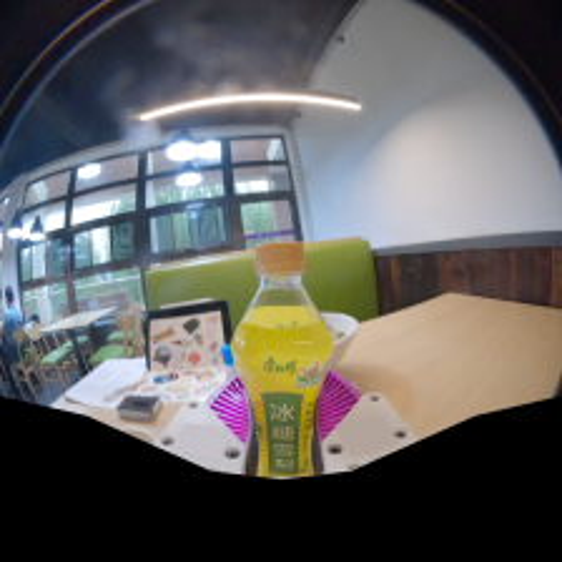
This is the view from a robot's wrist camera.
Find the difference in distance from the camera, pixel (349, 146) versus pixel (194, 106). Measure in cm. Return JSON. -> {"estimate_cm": 87}
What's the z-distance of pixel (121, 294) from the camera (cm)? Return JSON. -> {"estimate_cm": 244}
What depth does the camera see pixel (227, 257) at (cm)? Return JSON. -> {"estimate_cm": 115}
